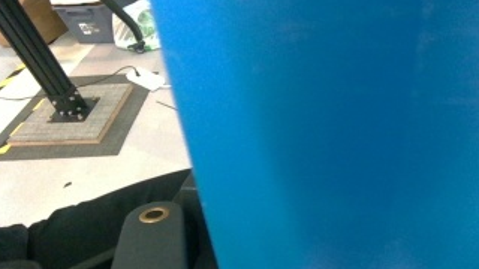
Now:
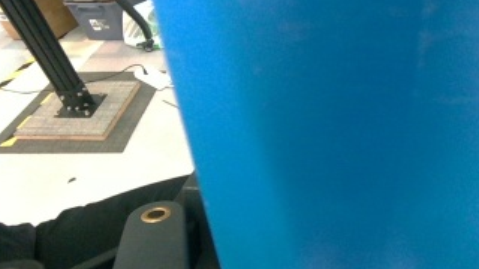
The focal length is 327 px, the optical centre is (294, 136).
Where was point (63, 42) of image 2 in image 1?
[53, 47]
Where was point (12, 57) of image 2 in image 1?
[2, 64]
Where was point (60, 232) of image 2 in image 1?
[53, 231]
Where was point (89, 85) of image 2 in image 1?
[81, 89]
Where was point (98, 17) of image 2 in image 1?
[87, 20]
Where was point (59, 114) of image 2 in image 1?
[51, 119]
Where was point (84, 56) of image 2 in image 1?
[75, 60]
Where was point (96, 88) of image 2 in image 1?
[88, 92]
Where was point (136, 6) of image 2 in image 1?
[126, 8]
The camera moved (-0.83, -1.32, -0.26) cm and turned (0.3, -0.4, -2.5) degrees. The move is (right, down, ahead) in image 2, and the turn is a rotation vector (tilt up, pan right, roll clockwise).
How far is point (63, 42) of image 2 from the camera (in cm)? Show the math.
In image 1: (53, 47)
Lens distortion: small
Corrected for the turn = (53, 47) rotated by (-0.3, 0.4, 2.5) degrees = (61, 39)
Parallax in y = 39 - 42 = -3 px, too small to triangulate
Estimated depth ≈ 192.2 cm
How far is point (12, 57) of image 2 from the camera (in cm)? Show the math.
In image 1: (2, 64)
Lens distortion: small
Corrected for the turn = (2, 64) rotated by (-0.3, 0.4, 2.5) degrees = (10, 54)
Parallax in y = 54 - 57 = -3 px, too small to triangulate
Estimated depth ≈ 188.5 cm
